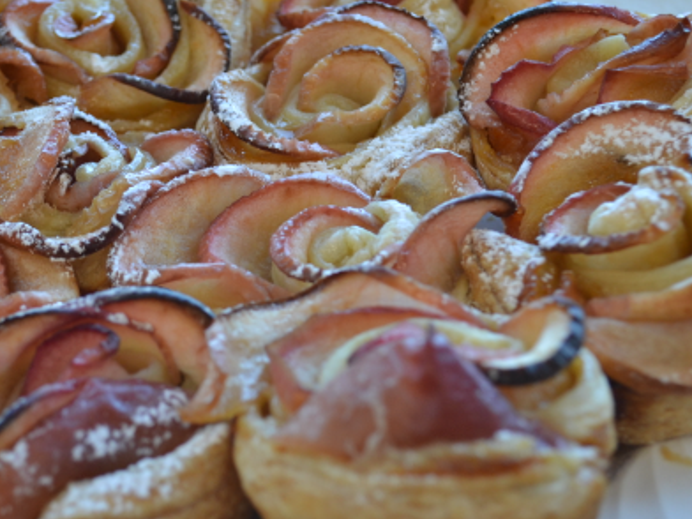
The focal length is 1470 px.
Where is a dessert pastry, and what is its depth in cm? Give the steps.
Position in the image: (299, 230)
Edges: (112, 251), (514, 205)
Size in the image = sqrt((514 - 112)^2 + (251 - 205)^2) = 405 px
Real size ≈ 8.3 cm
Distance from the camera = focal length * real size / size in the image = 1470 * 8.3 / 405 = 30.1 cm
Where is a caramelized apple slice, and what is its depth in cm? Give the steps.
Position in the image: (288, 315)
Edges: (186, 410), (419, 283)
Size in the image = sqrt((419 - 186)^2 + (410 - 283)^2) = 265 px
Real size ≈ 4.8 cm
Distance from the camera = focal length * real size / size in the image = 1470 * 4.8 / 265 = 26.6 cm
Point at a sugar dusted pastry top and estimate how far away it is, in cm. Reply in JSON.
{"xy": [113, 34], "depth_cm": 37.3}
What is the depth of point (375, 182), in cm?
31.9
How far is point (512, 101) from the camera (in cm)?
32.6
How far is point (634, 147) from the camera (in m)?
0.300
